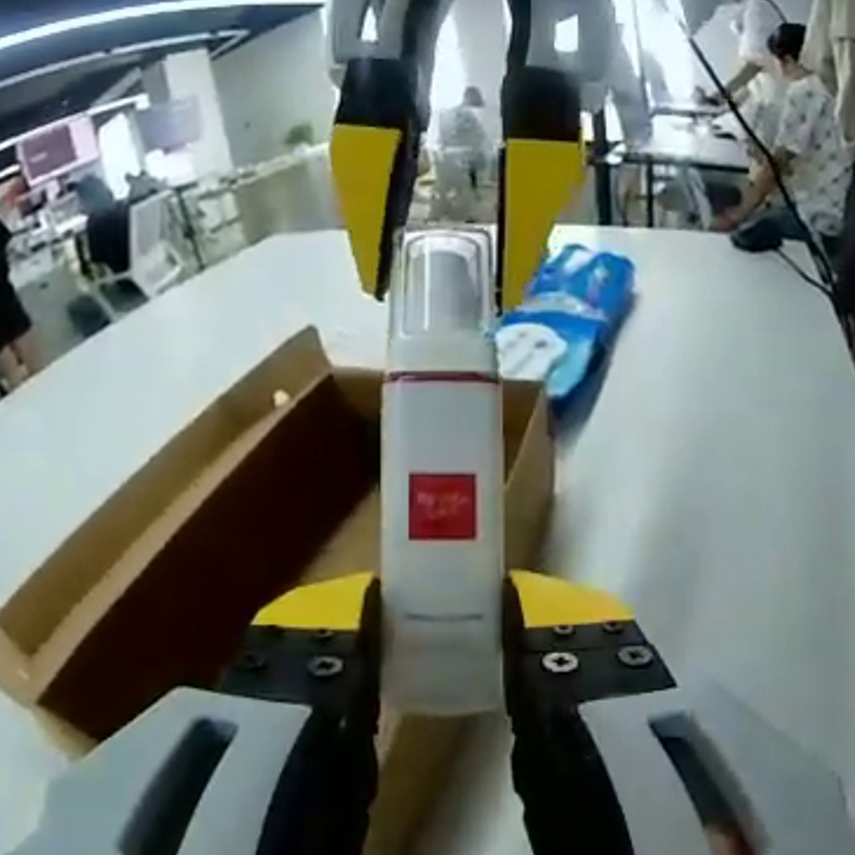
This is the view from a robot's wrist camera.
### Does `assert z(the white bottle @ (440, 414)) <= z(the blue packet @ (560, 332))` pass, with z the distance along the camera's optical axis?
Yes

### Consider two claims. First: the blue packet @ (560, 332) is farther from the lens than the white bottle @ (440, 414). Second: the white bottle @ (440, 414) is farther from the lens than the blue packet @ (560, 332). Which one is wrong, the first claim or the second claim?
The second claim

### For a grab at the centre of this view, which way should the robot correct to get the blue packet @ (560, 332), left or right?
Right

